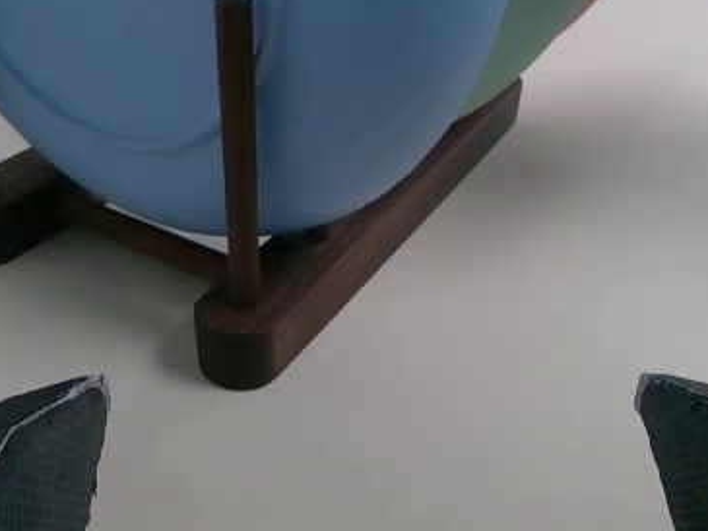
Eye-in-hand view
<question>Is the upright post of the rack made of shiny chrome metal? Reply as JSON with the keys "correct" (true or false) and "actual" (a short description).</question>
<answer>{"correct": false, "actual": "the post is dark brown and looks like wood"}</answer>
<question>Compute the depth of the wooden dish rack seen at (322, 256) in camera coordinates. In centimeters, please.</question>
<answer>The camera is 22.6 cm from the wooden dish rack seen at (322, 256).</answer>
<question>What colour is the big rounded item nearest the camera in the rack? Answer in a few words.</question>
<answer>Light blue.</answer>
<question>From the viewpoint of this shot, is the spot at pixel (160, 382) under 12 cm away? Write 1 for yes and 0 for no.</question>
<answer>0</answer>
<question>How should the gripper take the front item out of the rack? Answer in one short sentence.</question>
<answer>Grip it gently by its rim and lift it straight up, clear of the upright post.</answer>
